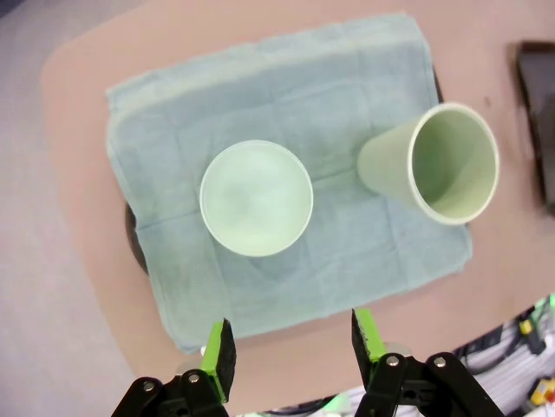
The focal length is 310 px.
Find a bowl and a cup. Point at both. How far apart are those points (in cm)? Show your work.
Bowl: pixel (257, 197), depth ≈ 35.5 cm
Cup: pixel (436, 162), depth ≈ 28.6 cm
Difference across the image ≈ 18.6 cm
Depth difference = 35.5 - 28.6 = 6.9 cm
Total distance = √(difference across the image² + depth difference²) = √(18.6² + 6.9²) = 19.8 cm
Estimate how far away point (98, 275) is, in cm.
37.7
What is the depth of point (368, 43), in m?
0.32
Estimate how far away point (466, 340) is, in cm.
41.6
